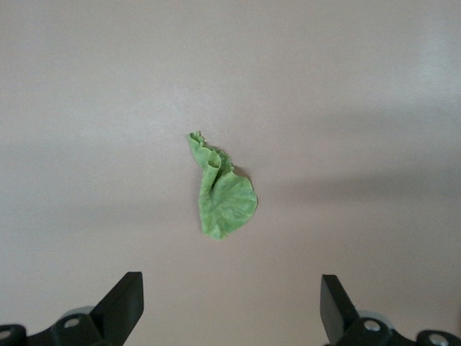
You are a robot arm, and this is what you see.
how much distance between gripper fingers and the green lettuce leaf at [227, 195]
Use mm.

Approx. 252 millimetres.

